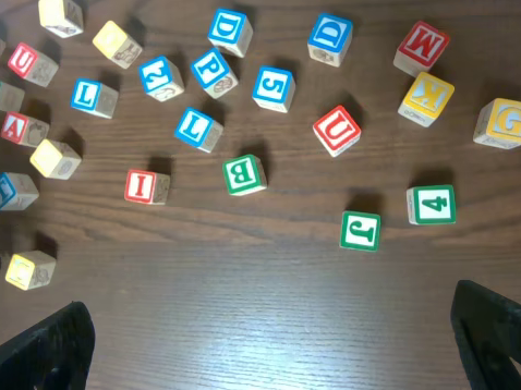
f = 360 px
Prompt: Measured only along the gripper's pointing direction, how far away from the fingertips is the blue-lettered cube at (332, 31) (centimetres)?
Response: 26.1 centimetres.

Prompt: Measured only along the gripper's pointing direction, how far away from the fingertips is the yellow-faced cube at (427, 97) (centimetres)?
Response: 21.9 centimetres.

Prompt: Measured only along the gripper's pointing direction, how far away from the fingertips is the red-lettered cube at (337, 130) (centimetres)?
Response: 22.1 centimetres.

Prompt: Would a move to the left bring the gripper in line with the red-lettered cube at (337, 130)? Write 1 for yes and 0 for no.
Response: 0

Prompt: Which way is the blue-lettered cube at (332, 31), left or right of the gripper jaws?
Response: Right.

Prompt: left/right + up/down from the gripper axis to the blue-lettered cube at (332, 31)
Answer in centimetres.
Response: Right: 6.1 centimetres and up: 7.1 centimetres.

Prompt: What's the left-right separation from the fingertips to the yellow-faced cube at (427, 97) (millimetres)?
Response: Right: 134 millimetres.

